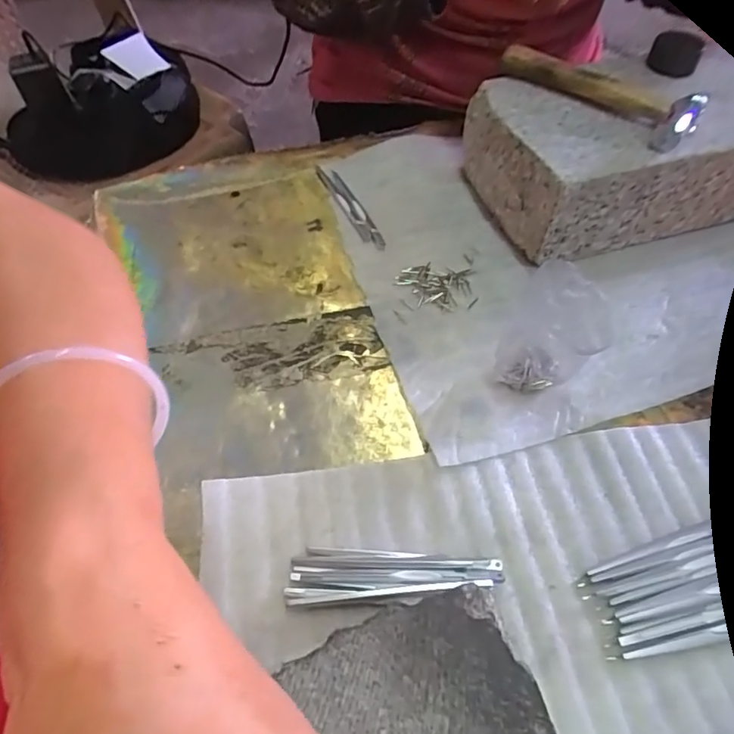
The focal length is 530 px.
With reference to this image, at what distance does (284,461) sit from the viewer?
32.0 centimetres

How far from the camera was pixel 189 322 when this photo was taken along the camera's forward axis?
14.99 inches

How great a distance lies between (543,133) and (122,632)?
38.7cm

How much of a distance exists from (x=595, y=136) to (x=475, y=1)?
9.56 inches

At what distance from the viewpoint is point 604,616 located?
0.876 ft

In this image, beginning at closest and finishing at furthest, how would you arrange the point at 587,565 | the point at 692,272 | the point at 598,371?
1. the point at 587,565
2. the point at 598,371
3. the point at 692,272

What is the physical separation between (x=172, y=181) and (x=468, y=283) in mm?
275

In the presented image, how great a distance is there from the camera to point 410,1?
0.456 meters

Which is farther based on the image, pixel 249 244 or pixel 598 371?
pixel 249 244

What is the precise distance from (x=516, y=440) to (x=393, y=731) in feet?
0.582

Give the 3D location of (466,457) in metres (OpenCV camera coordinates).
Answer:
(0.059, 0.054, 0.316)

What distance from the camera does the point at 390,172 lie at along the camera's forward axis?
47.0cm

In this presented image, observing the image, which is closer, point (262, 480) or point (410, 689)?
point (410, 689)

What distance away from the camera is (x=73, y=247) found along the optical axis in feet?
0.720

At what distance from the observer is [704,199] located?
1.348 feet

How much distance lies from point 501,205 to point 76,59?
84.3cm

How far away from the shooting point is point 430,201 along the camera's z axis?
17.89 inches

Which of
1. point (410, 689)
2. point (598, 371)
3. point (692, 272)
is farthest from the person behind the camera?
point (692, 272)

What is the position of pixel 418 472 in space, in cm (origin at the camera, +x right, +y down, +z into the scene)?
(3.0, 6.2, 31.3)

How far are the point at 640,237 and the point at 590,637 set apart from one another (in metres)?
0.303

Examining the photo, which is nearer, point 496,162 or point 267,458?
point 267,458

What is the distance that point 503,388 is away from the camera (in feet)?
1.123

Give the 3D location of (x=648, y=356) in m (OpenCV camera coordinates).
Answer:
(0.190, -0.007, 0.360)
